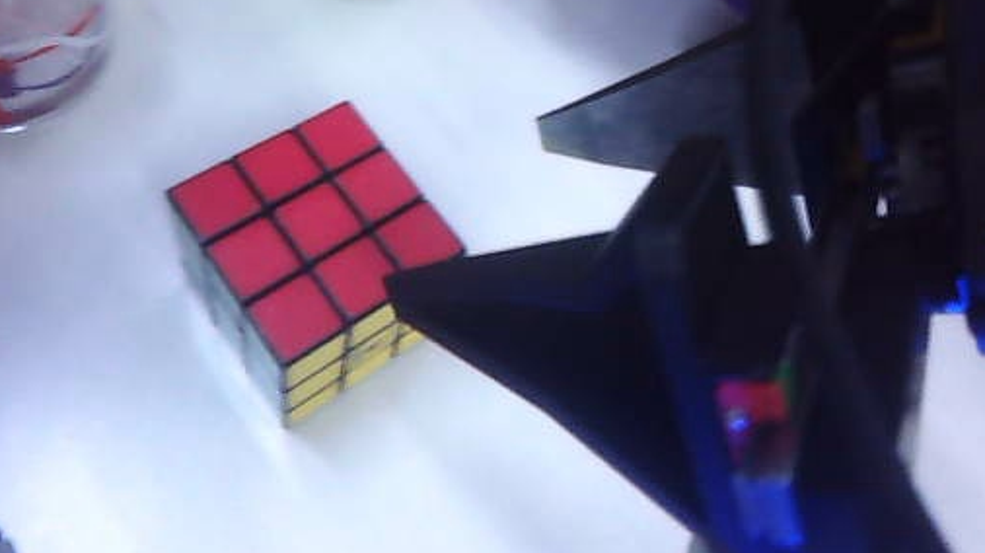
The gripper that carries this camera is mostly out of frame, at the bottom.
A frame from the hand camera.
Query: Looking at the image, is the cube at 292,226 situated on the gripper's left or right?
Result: Left, as far as I can tell.
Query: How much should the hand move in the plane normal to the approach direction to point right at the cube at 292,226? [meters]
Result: Go 0.028 m left and 0.039 m down.
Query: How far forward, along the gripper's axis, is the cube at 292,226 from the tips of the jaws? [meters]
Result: Something like 0.128 m.
